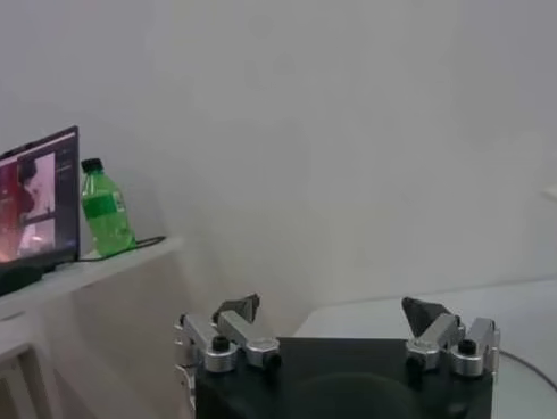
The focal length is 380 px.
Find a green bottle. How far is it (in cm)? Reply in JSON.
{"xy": [105, 210], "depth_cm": 62.4}
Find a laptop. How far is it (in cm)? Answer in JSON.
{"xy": [22, 198], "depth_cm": 77.0}
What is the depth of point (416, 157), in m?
0.639
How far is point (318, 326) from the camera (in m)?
0.657
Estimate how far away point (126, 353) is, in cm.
98.7
